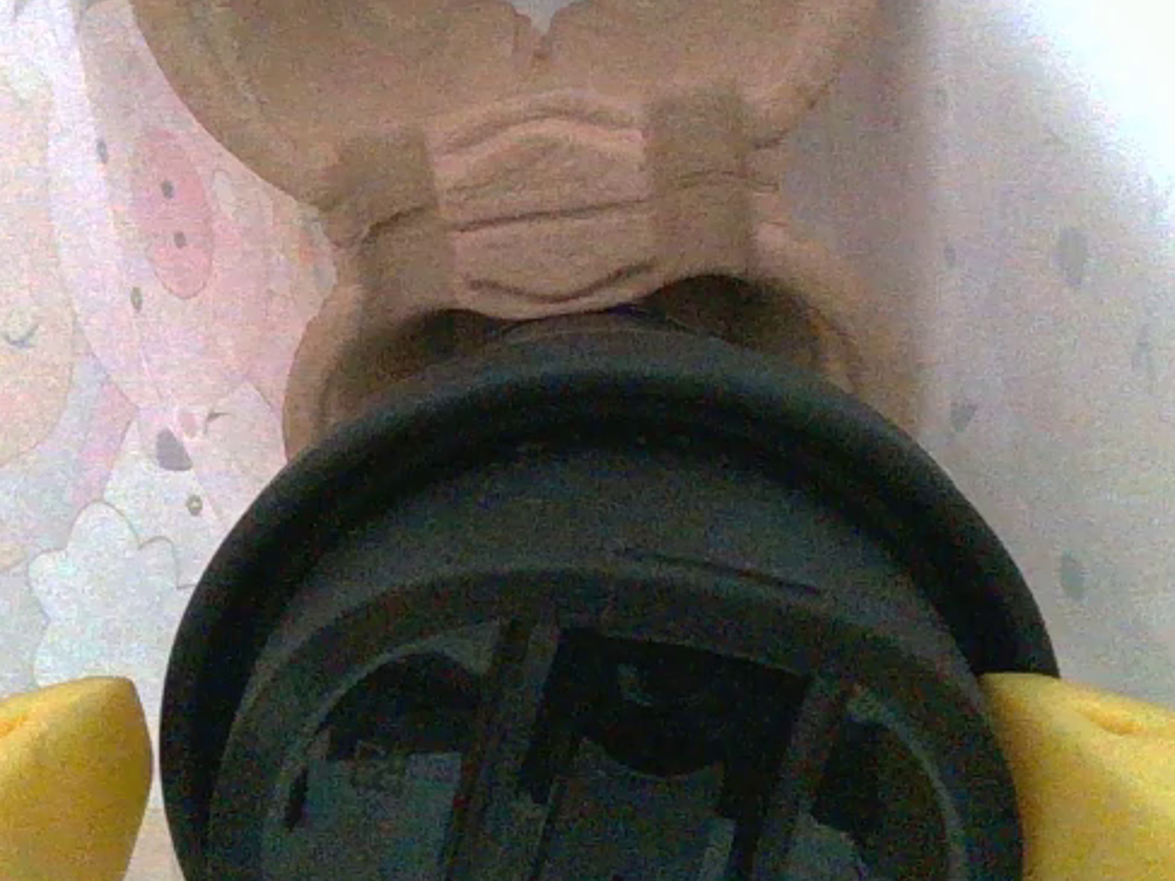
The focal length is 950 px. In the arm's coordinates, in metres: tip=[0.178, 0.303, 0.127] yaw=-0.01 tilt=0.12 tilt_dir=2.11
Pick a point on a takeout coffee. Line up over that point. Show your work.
Takeout coffee: at (601, 691)
Where the gripper would land: (557, 723)
Error right in the picture ≈ 0.004 m
Error up in the picture ≈ 0.015 m
Picture right, in the arm's axes = (cos(yaw), sin(yaw)) = (cos(-0.01), sin(-0.01)) = (1.000, -0.010)
Picture up, in the arm's axes = (-sin(yaw), cos(yaw)) = (0.010, 1.000)
Move = error right × picture right + error up × picture up = 0.004 × (1.000, -0.010) + 0.015 × (0.010, 1.000) = (0.004, 0.015) m
Goal = tip + move = (0.178, 0.303) + (0.004, 0.015) = (0.182, 0.318) m
Distance to move = √(0.004² + 0.015²) = 0.016 m
Lined up already (within 0.02 m)? 0.016 < 0.02, so yes
